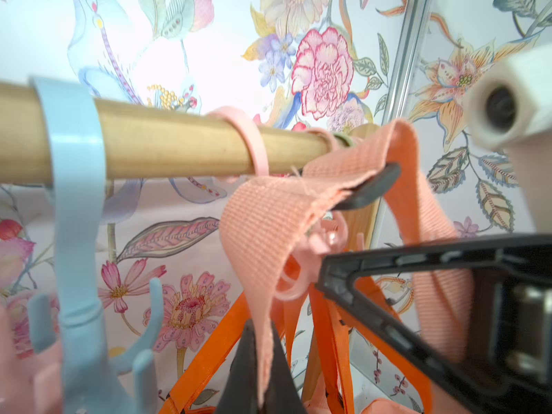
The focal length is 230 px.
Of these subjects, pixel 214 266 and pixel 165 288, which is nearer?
pixel 165 288

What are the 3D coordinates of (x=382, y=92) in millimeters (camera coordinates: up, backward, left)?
(255, -566, -251)

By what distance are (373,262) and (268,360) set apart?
5.5 centimetres

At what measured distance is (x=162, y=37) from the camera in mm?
248

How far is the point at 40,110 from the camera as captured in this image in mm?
64

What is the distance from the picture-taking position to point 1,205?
19.8 centimetres

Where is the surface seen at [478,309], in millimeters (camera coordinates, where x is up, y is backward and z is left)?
(-37, -95, -77)

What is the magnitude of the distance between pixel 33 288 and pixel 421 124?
28.78 inches

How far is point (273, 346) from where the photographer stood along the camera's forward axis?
0.257ft

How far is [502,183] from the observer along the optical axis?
0.47 meters

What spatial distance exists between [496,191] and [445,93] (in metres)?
0.22

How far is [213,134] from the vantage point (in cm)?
10.5

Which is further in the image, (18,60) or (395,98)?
(395,98)

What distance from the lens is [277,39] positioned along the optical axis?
0.35 meters

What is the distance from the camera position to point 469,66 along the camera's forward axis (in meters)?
0.49

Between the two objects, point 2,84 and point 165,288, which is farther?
point 165,288

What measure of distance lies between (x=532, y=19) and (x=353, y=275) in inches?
24.59

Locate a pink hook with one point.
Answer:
[322,244]
